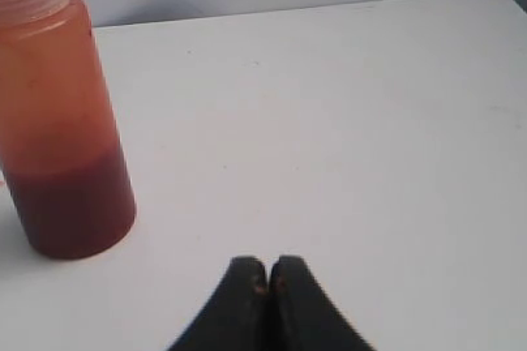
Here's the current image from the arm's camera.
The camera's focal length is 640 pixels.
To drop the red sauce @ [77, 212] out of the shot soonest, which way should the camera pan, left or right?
right
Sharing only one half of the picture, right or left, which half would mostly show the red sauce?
left
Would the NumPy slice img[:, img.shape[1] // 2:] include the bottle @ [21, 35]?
no
